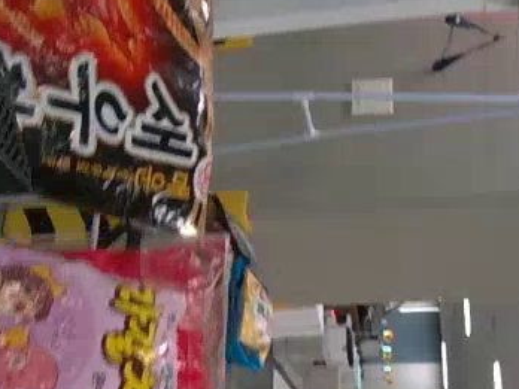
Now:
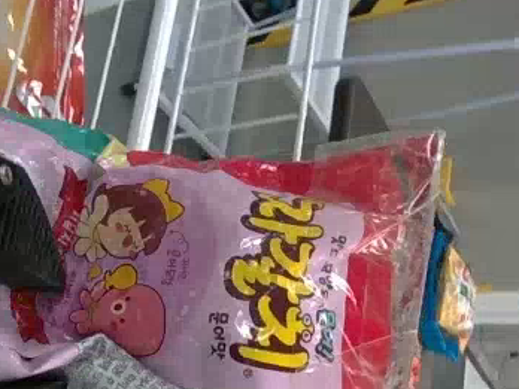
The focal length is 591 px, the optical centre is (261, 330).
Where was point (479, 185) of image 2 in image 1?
[272, 215]
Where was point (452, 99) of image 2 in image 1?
[246, 137]
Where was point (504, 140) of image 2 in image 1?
[292, 177]
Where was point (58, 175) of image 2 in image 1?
out of view
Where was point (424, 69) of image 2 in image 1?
[221, 108]
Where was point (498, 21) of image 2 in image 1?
[284, 72]
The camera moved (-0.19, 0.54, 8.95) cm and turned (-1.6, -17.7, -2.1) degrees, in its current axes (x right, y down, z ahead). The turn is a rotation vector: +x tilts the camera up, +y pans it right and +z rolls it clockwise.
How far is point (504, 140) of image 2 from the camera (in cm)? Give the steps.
Match in image 1: (292, 177)
Lens distortion: small
With the camera's turn undone = (292, 177) rotated by (1.6, 17.7, 2.1) degrees = (492, 153)
Disparity in y = 153 - 140 = 13 px
Pixels from centre = 153 - 330 = -177 px
Depth = (focal length * move down - pixels from centre * move ahead) / disparity = (591 * 0.54 - (-177) * 8.95) / 13 = (319.14 - (-1584.15)) / 13 = 1903.29 / 13 = 146.4 cm
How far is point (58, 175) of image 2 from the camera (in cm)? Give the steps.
Match in image 1: out of view, so can't triangulate
Estimated depth ~ 15.3 cm
